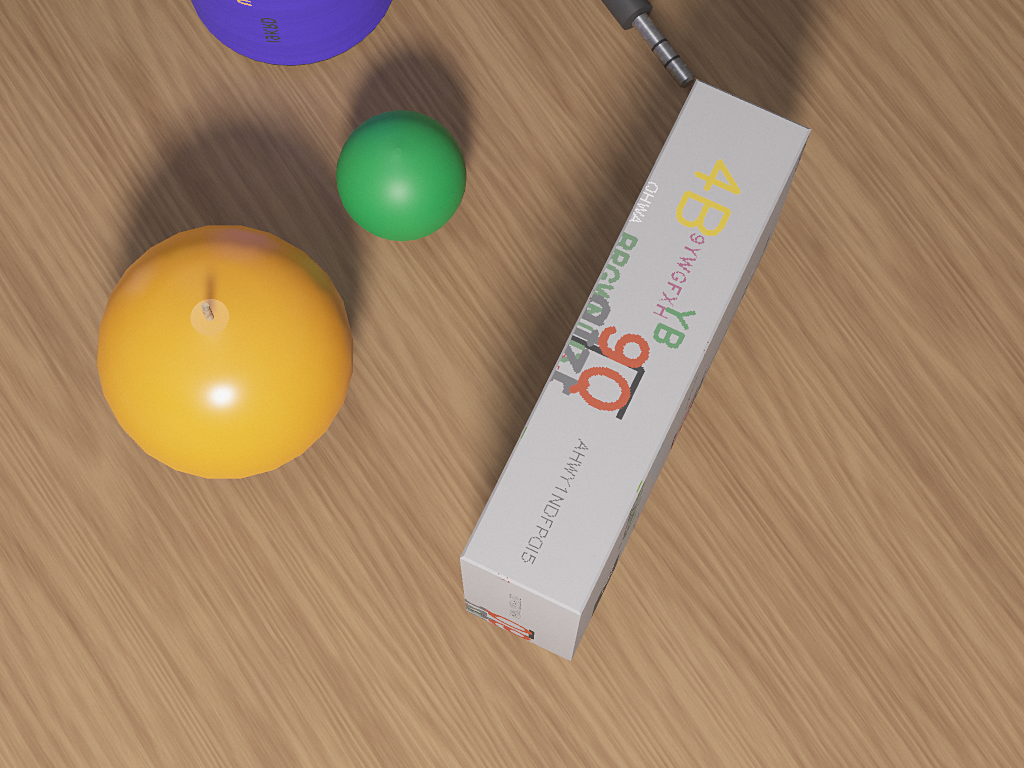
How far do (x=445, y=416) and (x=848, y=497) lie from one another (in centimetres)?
13.4

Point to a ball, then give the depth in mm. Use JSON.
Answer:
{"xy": [401, 175], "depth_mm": 650}

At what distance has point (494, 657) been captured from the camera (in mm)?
650

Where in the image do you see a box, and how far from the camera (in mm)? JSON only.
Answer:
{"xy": [630, 370], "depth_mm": 579}

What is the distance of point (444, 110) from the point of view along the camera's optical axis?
700 mm

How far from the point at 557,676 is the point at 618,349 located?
124 millimetres

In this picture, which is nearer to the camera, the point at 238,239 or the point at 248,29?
the point at 238,239

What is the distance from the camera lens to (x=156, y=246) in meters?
0.629

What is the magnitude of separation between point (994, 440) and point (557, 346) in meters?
0.147

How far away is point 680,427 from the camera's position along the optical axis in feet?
2.163

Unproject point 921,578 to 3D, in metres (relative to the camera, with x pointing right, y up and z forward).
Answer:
(0.132, -0.063, 0.657)

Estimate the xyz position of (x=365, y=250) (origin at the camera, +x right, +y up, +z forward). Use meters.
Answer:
(-0.049, 0.045, 0.687)

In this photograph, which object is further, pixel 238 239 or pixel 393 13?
pixel 393 13

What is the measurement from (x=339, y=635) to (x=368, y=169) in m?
0.149

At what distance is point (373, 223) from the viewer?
0.660 meters

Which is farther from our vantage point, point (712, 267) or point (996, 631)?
point (996, 631)

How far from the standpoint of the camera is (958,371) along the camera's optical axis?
0.675 m

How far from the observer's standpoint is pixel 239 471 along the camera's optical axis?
62.5 centimetres

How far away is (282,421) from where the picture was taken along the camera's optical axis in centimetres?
61.2
